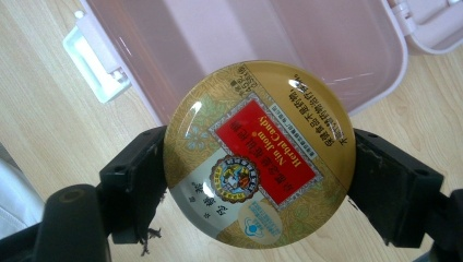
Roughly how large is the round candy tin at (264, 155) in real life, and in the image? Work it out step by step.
Real span ≈ 6.7 cm
Edges: (164, 155), (354, 155)
Span in pixels = 354 − 164 = 190 px
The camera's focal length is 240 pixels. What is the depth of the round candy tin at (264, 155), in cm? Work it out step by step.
Distance from the camera = focal length × real span / span in pixels = 240 × 6.7 / 190 = 8.5 cm
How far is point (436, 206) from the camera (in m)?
0.06
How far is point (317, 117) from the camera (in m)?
0.08
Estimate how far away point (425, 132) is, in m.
0.30
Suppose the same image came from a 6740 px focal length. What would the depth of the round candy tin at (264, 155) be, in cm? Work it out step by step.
Distance from the camera = focal length × real span / span in pixels = 6740 × 6.7 / 190 = 237.7 cm
